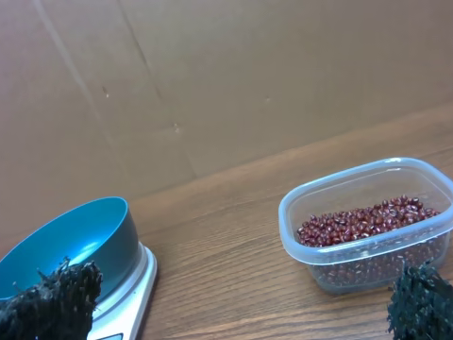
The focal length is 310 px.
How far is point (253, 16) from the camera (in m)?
0.531
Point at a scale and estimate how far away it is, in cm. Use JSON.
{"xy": [118, 313], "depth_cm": 34.0}
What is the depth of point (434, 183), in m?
0.287
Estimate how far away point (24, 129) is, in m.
0.620
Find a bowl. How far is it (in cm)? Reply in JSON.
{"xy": [360, 264], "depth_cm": 25.9}
